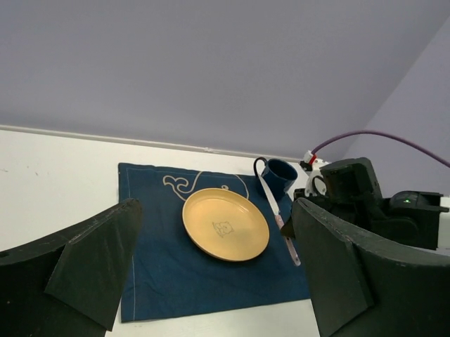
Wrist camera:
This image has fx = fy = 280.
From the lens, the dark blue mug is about 77.1 centimeters away.
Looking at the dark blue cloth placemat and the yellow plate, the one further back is the yellow plate.
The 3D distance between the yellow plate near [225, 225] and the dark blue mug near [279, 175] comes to 24.3 centimeters.
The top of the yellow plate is 1.9 centimeters above the table.
